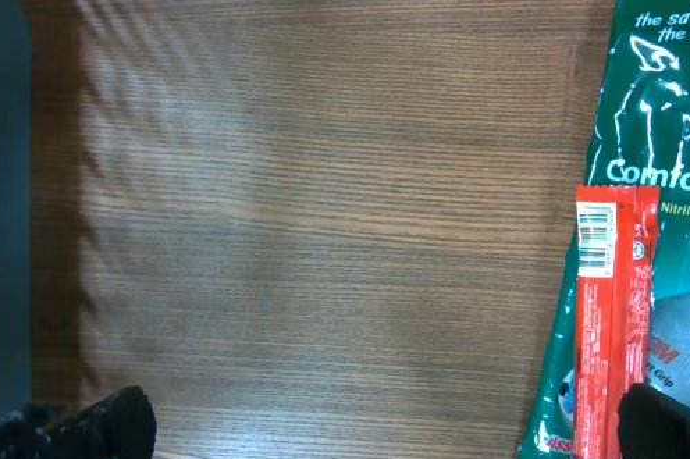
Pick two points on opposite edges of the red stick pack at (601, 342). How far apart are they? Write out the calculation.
True span: about 2.9 cm
Edge pixels: (574, 341), (646, 344)
Span in pixels = sqrt((646 - 574)^2 + (344 - 341)^2) = 72 px
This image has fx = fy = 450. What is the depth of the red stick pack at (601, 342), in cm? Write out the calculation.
Depth = focal length * true span / span in pixels = 450 * 2.9 / 72 = 18.1 cm
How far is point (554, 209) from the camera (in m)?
0.211
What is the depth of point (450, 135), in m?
0.214
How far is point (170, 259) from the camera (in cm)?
23.0
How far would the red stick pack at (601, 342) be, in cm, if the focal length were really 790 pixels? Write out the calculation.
Depth = focal length * true span / span in pixels = 790 * 2.9 / 72 = 31.8 cm
